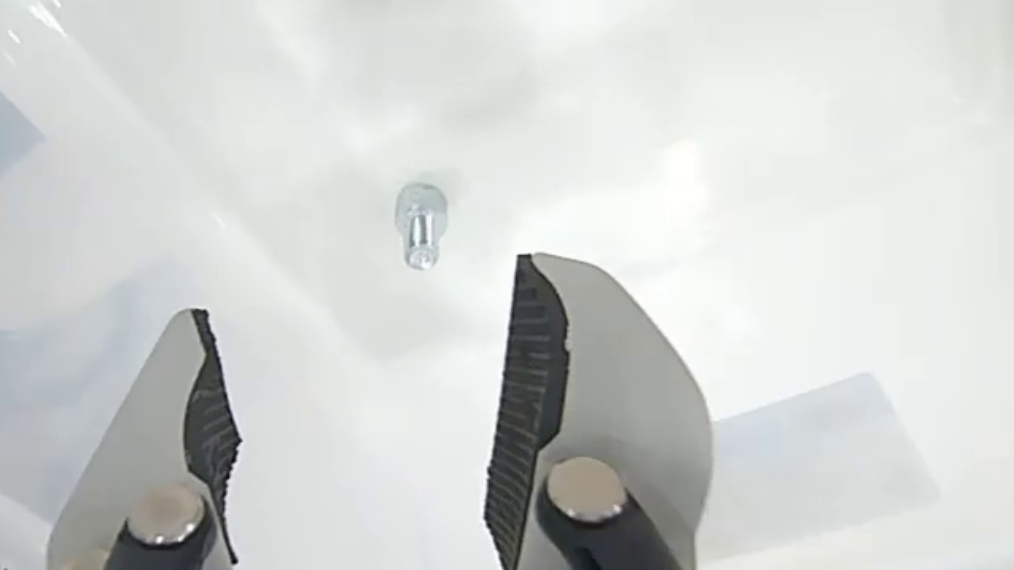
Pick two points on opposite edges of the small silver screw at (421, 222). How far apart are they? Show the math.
Real span ~ 2.0 cm
Edges: (421, 183), (421, 269)
Span in pixels = 269 - 183 = 86 px
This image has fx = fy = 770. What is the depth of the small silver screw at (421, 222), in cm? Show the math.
Depth = focal length * real span / span in pixels = 770 * 2.0 / 86 = 17.9 cm
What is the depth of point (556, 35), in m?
0.16
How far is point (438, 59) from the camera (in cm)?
16.0
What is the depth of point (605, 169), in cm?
17.7
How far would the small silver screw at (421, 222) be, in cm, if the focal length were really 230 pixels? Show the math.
Depth = focal length * real span / span in pixels = 230 * 2.0 / 86 = 5.3 cm
